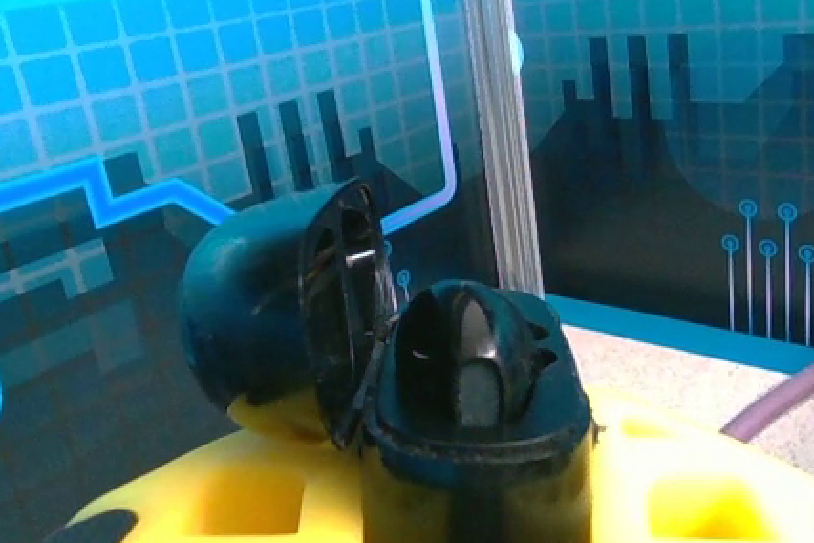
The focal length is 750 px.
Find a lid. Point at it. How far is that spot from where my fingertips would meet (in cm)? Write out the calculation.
Where the fingertips would meet: at (478, 434), depth ≈ 9.3 cm
Lid: at (287, 295), depth ≈ 6.3 cm
Ahead = object depth - fingertip depth = 6.3 - 9.3 = -3.0 cm
Right of the fingertips ≈ -1.7 cm
Down from the fingertips ≈ -2.3 cm
Straight-line distance = √(ahead² + right² + down²) = √((-3.0)² + (-1.7)² + (-2.3)²) = 4.1 cm
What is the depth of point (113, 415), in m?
0.541
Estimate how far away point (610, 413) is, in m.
0.081
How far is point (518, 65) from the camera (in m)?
0.834
